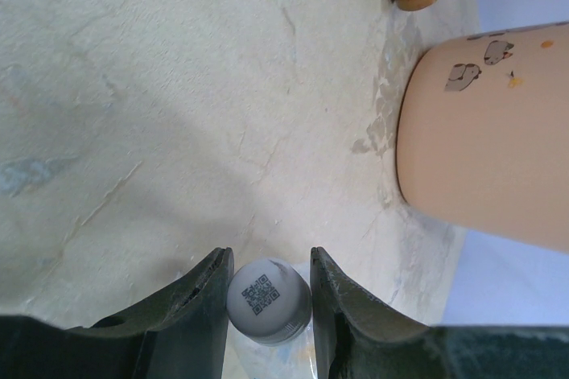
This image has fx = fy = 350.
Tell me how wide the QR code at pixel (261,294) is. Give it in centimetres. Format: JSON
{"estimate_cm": 1.0}

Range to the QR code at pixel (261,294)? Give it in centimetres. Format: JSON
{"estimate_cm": 12.1}

